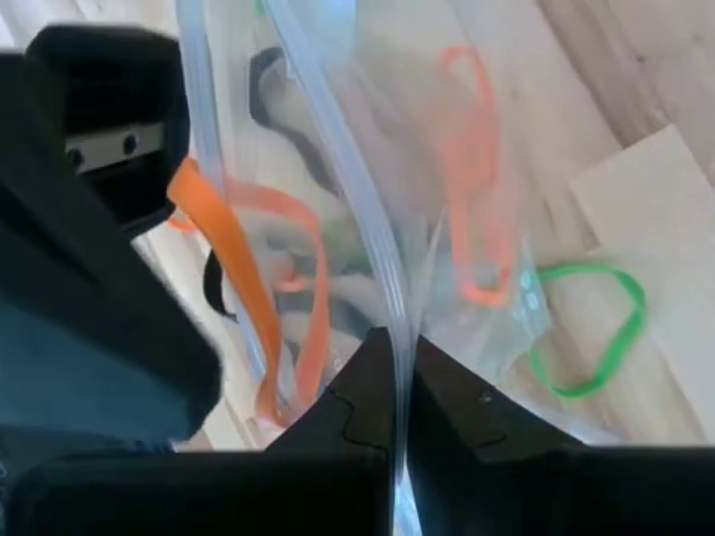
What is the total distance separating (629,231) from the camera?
202 mm

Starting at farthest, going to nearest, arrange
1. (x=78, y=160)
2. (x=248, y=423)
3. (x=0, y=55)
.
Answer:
(x=248, y=423) → (x=78, y=160) → (x=0, y=55)

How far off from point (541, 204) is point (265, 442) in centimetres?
24.9

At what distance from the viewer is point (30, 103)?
0.275 feet

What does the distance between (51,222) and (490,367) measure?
20.9 centimetres

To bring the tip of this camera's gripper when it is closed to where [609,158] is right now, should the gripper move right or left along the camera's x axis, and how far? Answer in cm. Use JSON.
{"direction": "right", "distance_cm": 9.5}

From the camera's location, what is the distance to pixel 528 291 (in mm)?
227

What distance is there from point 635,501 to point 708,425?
0.698 feet

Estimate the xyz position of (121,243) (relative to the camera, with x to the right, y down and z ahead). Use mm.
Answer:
(-36, -4, 73)

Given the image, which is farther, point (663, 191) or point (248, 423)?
point (248, 423)

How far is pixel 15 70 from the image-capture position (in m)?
0.087

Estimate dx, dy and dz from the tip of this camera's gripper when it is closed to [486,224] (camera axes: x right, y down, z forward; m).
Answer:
(0.051, -0.039, 0.119)

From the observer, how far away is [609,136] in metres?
0.198

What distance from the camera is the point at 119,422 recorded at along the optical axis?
68 millimetres

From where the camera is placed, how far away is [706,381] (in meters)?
0.198

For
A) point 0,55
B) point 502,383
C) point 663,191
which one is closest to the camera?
point 0,55

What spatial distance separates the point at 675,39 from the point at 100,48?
197mm

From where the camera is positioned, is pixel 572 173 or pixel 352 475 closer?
pixel 352 475

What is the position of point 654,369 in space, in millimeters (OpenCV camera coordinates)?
(128, 44, 207)

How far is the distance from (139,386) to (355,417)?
0.029m

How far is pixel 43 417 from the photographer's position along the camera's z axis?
2.74 inches

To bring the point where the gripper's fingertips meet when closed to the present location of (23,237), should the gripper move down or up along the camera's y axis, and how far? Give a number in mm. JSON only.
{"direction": "up", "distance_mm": 23}

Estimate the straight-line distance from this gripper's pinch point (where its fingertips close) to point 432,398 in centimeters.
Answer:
3.4

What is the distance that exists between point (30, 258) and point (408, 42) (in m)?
0.207

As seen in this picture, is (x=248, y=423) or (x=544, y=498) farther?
(x=248, y=423)

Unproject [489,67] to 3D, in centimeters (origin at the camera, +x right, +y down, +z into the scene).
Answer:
(5.9, -8.9, 21.5)

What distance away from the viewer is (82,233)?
0.071 m
